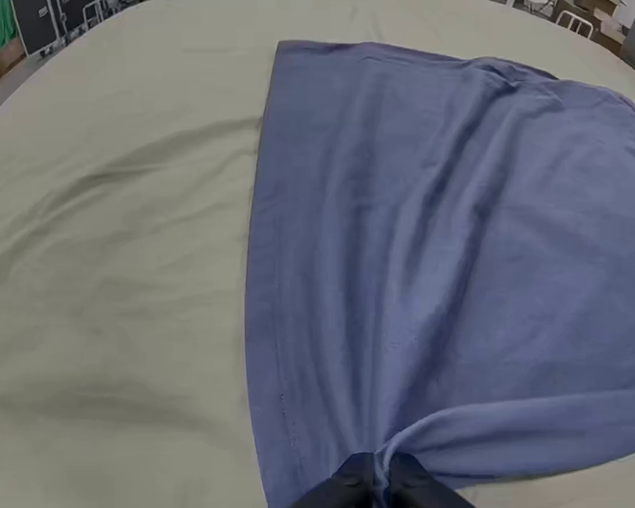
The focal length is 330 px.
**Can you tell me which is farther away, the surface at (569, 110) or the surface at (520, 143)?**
The surface at (569, 110)

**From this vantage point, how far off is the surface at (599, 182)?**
About 24.0 cm

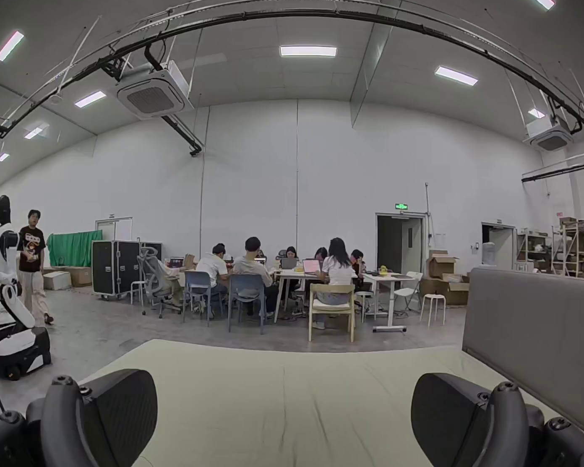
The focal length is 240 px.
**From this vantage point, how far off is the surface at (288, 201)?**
About 620.4 cm

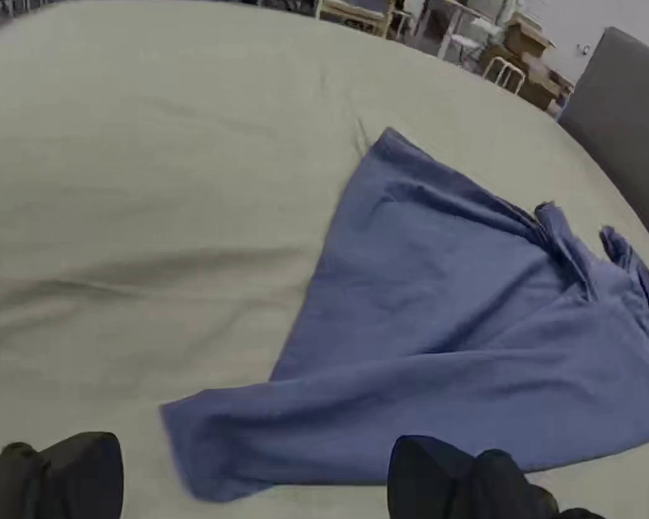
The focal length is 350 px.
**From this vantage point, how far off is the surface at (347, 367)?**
About 23.2 cm

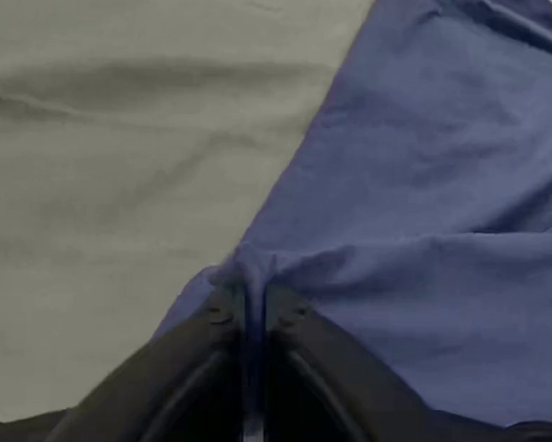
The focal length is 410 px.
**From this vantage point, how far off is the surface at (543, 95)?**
About 25.4 cm

